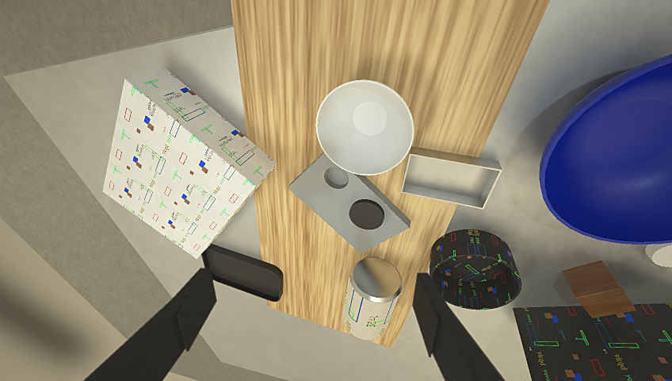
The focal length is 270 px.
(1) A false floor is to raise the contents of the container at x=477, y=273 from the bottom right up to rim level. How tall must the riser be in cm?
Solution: about 4.1 centimetres
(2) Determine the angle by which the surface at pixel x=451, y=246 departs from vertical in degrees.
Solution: about 1°
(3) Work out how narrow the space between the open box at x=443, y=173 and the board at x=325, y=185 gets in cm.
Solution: about 2.8 centimetres
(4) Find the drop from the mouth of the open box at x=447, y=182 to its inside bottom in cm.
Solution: about 1.7 centimetres
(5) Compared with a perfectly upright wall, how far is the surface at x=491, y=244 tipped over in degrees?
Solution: about 2°
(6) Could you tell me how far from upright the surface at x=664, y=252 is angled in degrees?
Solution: about 89°
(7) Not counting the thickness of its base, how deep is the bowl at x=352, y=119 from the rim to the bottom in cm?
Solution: about 3.8 centimetres
